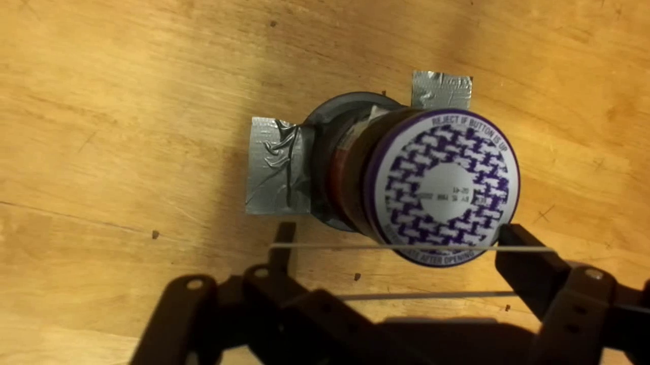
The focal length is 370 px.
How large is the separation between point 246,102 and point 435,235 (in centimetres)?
16.8

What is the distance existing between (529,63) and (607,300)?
24.4 cm

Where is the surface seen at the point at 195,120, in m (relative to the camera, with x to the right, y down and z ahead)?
(-0.090, -0.044, 0.254)

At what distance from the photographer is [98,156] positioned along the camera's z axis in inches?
9.70

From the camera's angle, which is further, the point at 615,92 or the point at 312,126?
the point at 615,92

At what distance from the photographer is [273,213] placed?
0.893 ft

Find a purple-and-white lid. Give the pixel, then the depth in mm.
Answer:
(447, 193), 145 mm

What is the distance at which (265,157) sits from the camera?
0.871 feet

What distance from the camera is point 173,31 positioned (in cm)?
24.3

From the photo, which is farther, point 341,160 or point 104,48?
point 104,48

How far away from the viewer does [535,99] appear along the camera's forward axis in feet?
0.979

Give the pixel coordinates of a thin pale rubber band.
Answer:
(356, 247)

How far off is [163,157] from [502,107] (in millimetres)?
257

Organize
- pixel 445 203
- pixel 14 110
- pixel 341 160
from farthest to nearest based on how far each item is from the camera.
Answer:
pixel 14 110 > pixel 341 160 > pixel 445 203

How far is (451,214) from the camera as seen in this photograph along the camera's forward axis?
14.6cm

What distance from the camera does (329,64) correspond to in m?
0.265

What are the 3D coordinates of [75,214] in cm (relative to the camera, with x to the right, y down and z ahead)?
(-16.8, 2.0, 24.9)

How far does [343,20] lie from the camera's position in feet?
0.861

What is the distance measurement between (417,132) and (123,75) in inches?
7.91
